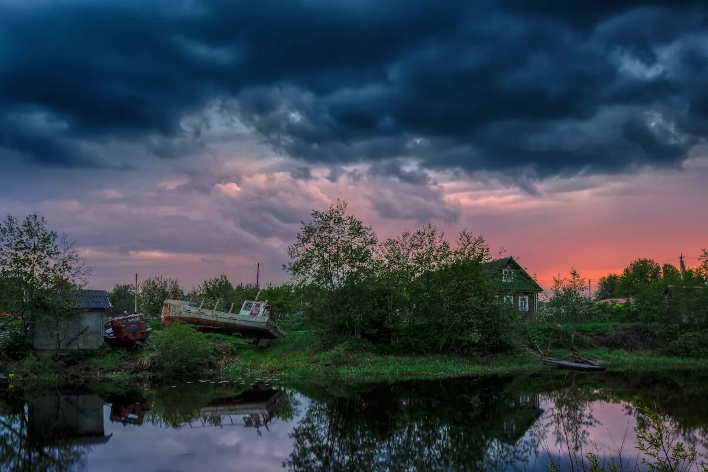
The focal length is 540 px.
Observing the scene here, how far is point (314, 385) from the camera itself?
25.6 m

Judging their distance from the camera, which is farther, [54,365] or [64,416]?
[54,365]

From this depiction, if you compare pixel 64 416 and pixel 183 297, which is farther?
pixel 183 297

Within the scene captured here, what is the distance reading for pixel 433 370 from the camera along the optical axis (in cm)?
3092

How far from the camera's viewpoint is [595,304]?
45.4 metres

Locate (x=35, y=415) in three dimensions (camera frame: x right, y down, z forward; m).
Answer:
(-11.15, 6.26, 18.75)

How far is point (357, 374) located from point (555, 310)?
22.4 m

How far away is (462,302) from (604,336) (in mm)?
15445

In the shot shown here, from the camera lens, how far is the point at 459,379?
92.1ft

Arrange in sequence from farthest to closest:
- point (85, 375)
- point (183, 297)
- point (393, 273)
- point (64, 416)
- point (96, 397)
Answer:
point (183, 297), point (393, 273), point (85, 375), point (96, 397), point (64, 416)

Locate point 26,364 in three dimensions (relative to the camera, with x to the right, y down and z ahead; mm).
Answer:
(-16001, 6294, 26188)

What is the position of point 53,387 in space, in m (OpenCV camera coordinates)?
(-13.81, 6.98, 24.64)

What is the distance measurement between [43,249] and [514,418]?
24.9m

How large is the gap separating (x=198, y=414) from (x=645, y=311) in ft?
123

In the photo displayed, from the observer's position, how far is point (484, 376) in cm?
2945

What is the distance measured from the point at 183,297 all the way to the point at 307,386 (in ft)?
98.6

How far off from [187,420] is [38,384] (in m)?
12.0

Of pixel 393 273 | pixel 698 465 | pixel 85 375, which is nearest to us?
pixel 698 465

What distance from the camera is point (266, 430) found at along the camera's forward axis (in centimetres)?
1731

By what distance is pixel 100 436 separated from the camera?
1619 cm

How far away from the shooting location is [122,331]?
1191 inches

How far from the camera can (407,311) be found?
1378 inches

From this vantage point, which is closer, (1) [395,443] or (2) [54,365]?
(1) [395,443]
